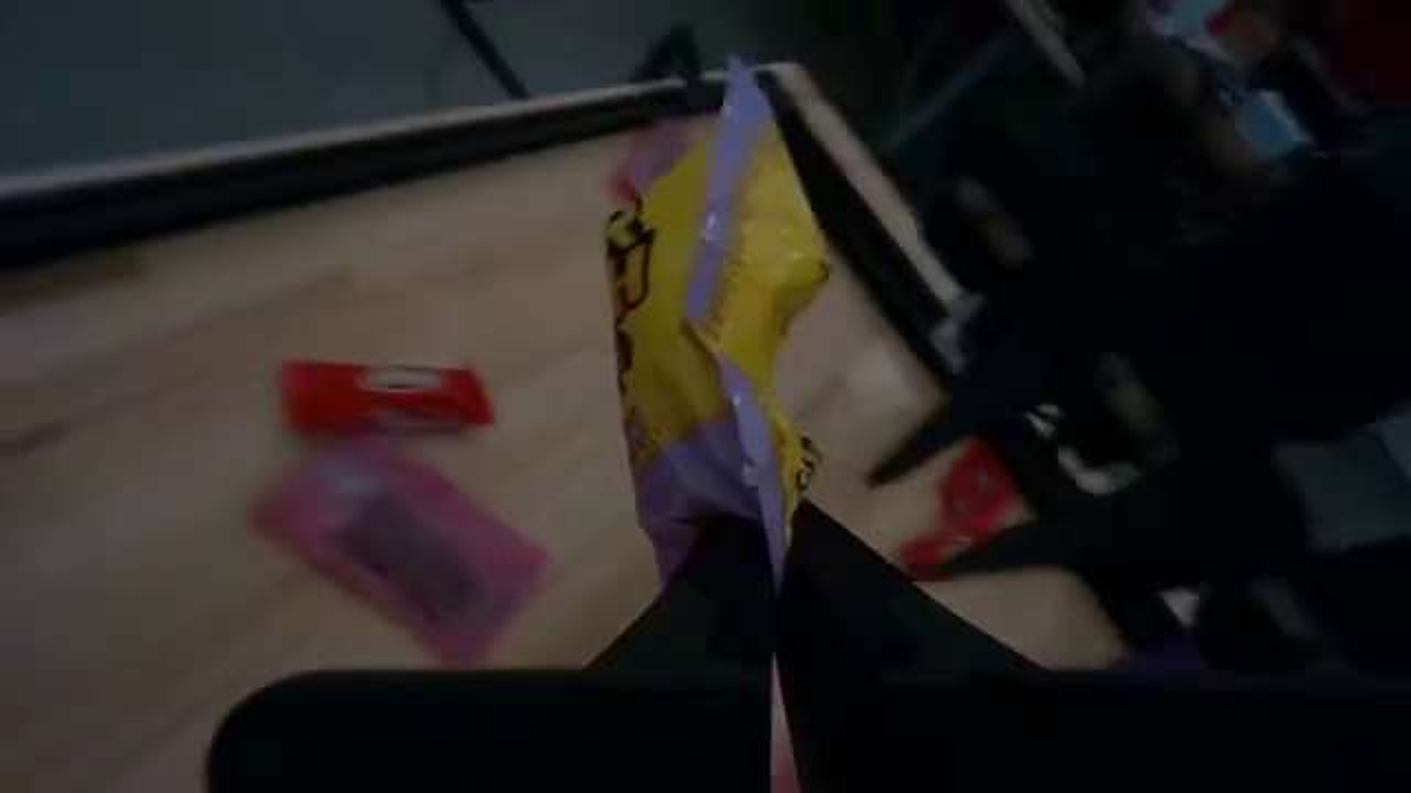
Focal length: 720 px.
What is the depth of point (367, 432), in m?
0.321
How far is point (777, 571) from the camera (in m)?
0.080
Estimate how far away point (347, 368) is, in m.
0.323
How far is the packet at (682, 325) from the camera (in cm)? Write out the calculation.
Physical size ≈ 2.5 cm
Opposite edges: (615, 331), (793, 316)
Apparent size = sqrt((793 - 615)^2 + (331 - 316)^2) = 179 px
Distance from the camera = focal length * physical size / apparent size = 720 * 2.5 / 179 = 10.1 cm
